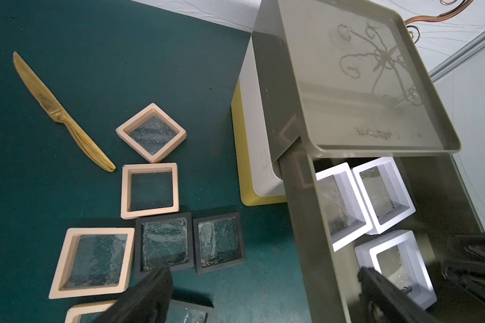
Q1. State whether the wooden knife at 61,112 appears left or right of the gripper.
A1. Left.

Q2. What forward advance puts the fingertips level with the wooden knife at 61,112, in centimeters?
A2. Approx. 22.0 centimeters.

